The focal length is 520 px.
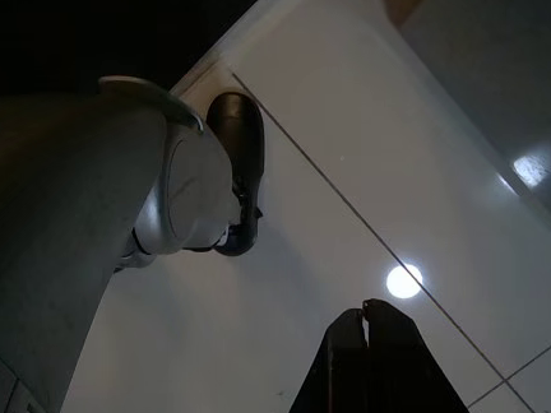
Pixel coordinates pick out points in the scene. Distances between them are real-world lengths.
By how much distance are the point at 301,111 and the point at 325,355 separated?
54.0cm

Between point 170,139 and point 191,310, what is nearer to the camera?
point 170,139

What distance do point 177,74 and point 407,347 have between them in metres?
0.58

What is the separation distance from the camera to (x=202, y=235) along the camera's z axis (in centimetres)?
34.9

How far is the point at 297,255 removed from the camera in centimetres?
64.0

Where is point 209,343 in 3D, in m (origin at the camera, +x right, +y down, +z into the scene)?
(-0.084, 0.178, 0.672)

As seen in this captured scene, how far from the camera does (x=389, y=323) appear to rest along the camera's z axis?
3.42 inches

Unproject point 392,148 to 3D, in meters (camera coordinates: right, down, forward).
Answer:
(0.137, -0.068, 0.598)

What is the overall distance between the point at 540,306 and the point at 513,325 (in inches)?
1.59

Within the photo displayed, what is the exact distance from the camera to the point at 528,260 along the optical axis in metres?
0.60

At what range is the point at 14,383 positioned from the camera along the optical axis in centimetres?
12.2

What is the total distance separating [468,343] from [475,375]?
4.6 centimetres

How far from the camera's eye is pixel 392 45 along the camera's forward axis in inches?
22.73

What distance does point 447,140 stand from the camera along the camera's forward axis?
588 mm

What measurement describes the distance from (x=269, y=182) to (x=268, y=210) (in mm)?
34

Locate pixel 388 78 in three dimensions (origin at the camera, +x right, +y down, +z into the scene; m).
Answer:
(0.129, -0.145, 0.585)

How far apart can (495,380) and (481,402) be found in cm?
3.5

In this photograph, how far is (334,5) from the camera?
1.903 feet

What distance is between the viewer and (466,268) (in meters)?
0.61

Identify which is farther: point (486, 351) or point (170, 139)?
point (486, 351)
